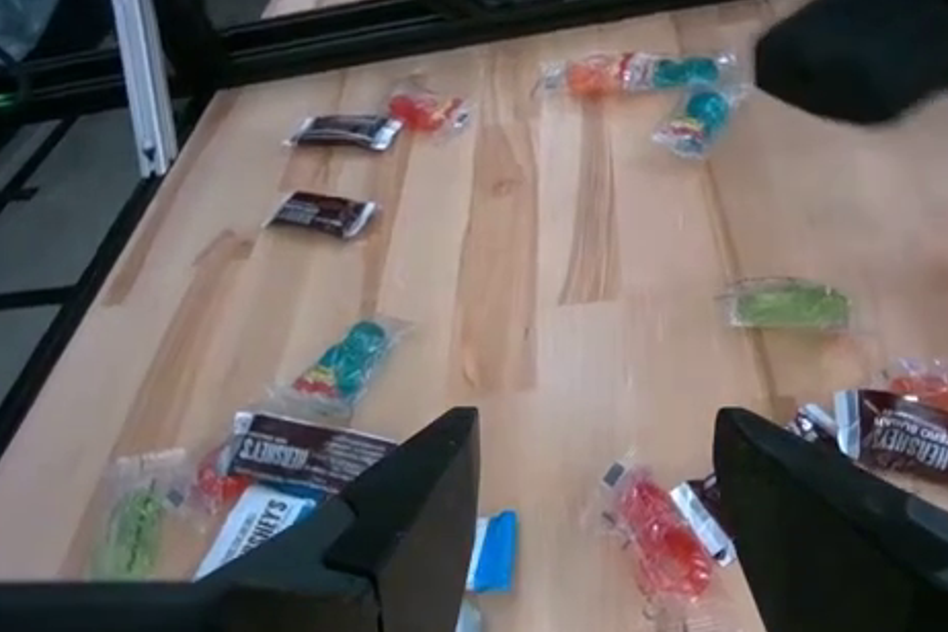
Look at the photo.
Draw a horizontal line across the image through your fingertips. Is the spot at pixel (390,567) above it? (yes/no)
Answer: no
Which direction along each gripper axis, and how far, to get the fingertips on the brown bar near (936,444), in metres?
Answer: 0.126 metres right, 0.065 metres down and 0.112 metres forward
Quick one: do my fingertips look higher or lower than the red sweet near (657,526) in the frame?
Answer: higher
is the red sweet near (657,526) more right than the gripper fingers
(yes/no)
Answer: yes
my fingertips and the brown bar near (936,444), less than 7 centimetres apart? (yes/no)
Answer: no
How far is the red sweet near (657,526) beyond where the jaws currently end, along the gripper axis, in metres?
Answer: 0.102 metres
